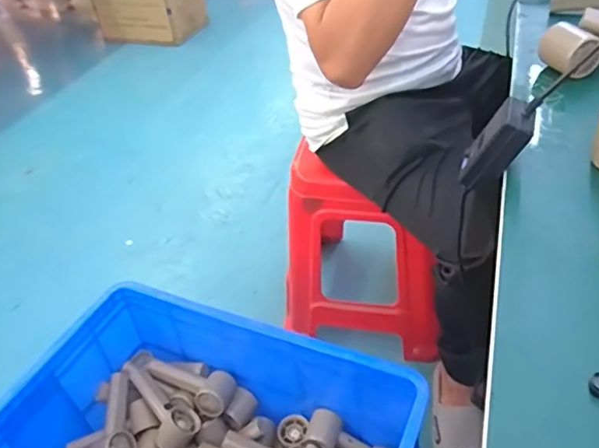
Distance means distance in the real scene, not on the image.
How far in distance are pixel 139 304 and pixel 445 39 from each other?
2.292 feet

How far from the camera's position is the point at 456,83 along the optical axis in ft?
3.23

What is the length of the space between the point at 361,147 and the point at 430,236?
17.9cm

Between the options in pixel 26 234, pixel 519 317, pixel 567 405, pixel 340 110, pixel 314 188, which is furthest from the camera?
pixel 26 234

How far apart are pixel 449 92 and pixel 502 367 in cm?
68.7

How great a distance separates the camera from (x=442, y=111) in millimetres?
890

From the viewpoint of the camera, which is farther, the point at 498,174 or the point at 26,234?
the point at 26,234

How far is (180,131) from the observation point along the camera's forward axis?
189.6 centimetres

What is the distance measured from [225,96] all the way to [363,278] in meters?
1.00

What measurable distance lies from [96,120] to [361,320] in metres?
1.28

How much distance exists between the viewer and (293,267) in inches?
45.60

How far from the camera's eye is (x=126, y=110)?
199.2cm

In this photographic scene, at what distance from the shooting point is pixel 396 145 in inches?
32.95

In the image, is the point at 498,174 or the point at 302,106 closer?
the point at 498,174

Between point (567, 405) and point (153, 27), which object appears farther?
point (153, 27)

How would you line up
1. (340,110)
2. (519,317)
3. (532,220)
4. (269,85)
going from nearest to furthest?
(519,317) → (532,220) → (340,110) → (269,85)

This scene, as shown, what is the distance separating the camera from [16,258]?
5.101 feet

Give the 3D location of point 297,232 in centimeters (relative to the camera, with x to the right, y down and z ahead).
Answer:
(-0.2, 1.4, 110.1)

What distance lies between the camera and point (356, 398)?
96.3 centimetres

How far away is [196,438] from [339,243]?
2.210ft

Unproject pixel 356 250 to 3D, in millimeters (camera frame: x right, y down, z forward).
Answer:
(153, 65, 1464)

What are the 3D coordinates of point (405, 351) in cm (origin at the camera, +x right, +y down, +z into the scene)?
(23.1, 27.2, 120.1)

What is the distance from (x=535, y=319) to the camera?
40.7cm
